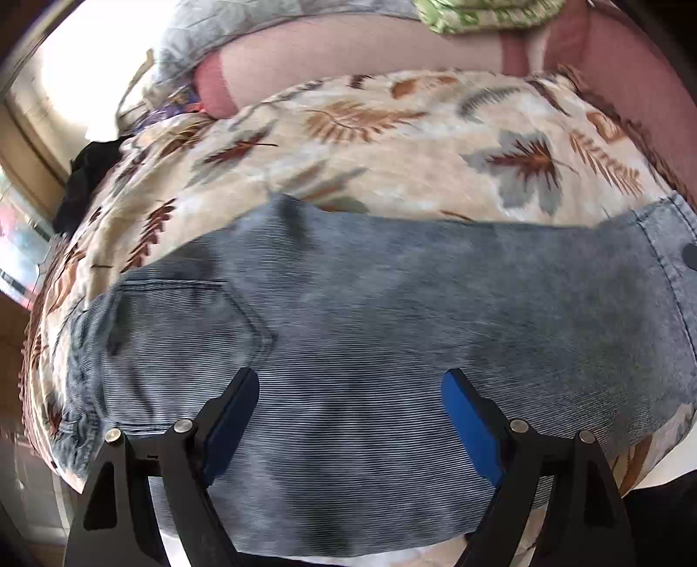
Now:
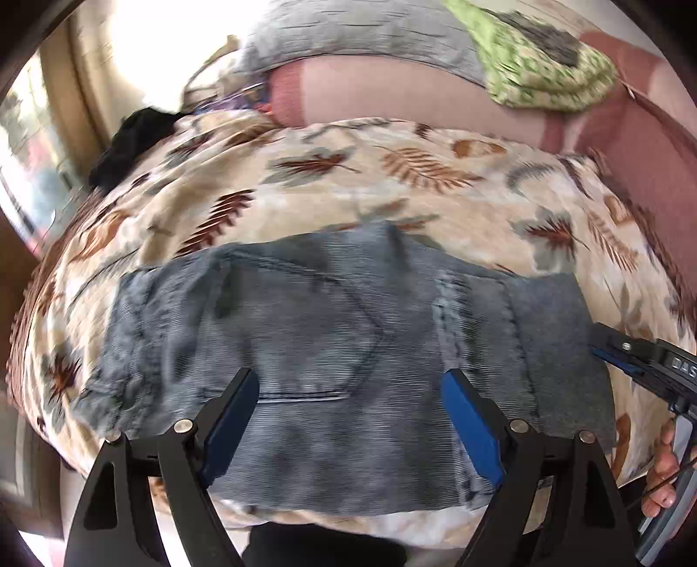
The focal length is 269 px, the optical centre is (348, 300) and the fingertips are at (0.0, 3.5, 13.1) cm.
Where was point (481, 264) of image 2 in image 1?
[416, 218]
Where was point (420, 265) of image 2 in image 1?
[324, 238]
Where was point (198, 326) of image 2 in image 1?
[101, 366]
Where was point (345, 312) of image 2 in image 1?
[225, 323]
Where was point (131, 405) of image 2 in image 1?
[83, 441]
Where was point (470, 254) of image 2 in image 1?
[404, 206]
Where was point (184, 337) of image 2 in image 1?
[97, 377]
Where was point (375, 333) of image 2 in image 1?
[252, 345]
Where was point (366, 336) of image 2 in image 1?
[243, 350]
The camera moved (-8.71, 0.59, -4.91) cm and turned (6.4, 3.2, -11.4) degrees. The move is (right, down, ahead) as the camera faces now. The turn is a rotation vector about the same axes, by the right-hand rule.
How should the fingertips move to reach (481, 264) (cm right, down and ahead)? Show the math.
Same point in image 1: (416, 218)
Lens distortion: too large to triangulate
Estimated depth ≈ 26.4 cm
Right of the camera ≈ 14.4 cm
Down from the camera ≈ -3.8 cm
From the fingertips = (right, down, depth) - fingertips = (14.4, -3.8, 26.4) - (0.0, 3.5, 13.1) = (14.4, -7.3, 13.3) cm
Would closing now pinch that exact spot? no
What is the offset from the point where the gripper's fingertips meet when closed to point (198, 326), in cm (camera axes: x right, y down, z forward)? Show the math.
Same point in image 1: (101, 366)
Lens distortion: too large to triangulate
Estimated depth ≈ 16.1 cm
Right of the camera ≈ -10.1 cm
Down from the camera ≈ 1.8 cm
From the fingertips = (right, down, depth) - fingertips = (-10.1, 1.8, 16.1) - (0.0, 3.5, 13.1) = (-10.1, -1.7, 3.0) cm
Would closing now pinch that exact spot? no
